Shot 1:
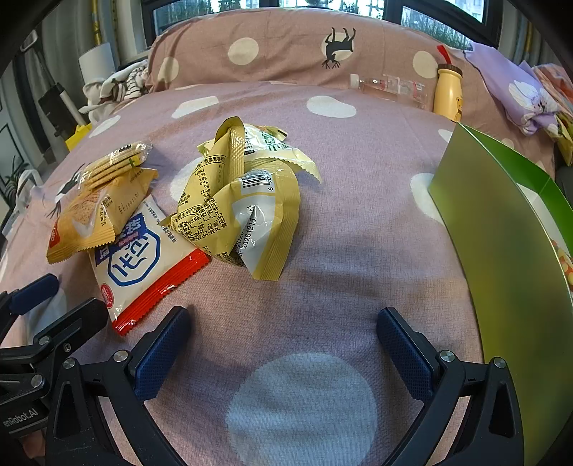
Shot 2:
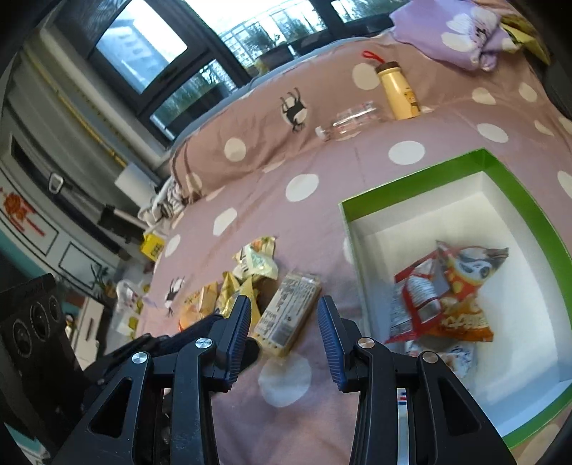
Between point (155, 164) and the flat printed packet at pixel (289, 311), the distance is 136.7 centimeters.
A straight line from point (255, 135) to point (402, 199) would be 45.1 centimeters long.
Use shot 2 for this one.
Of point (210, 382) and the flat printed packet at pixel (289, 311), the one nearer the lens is point (210, 382).
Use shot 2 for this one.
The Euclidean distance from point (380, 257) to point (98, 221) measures 147.7 centimeters.
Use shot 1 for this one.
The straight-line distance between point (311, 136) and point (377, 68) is 32.8 centimeters.
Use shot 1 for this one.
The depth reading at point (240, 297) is 11.3 centimeters.
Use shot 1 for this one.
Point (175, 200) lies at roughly 15.5 centimeters from the camera.
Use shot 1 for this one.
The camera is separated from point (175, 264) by 11.6 centimeters.
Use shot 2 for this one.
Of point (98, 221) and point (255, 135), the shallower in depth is point (255, 135).
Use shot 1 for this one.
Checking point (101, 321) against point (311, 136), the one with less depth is point (101, 321).
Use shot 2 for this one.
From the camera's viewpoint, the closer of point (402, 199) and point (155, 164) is point (402, 199).
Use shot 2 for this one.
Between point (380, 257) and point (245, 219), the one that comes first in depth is point (380, 257).
